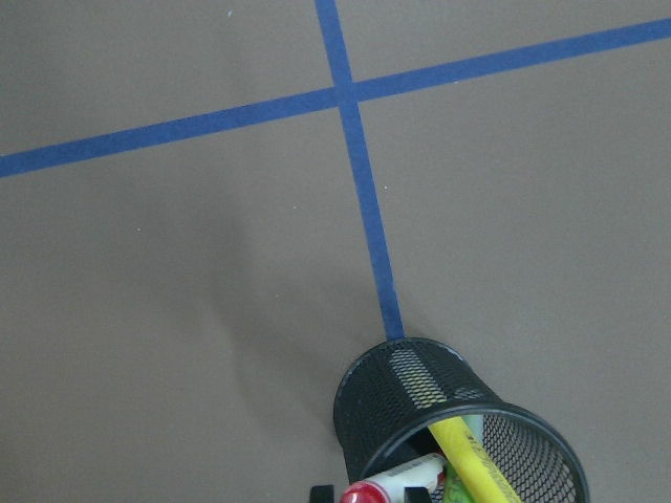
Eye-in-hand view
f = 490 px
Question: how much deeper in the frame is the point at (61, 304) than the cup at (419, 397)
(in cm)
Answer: Just about 4.8 cm.

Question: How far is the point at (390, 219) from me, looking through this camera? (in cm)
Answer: About 25.8 cm from the camera.

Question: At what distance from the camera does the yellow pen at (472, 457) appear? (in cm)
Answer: Roughly 19.8 cm.

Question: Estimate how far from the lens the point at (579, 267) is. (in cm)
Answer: Roughly 26.9 cm from the viewpoint.

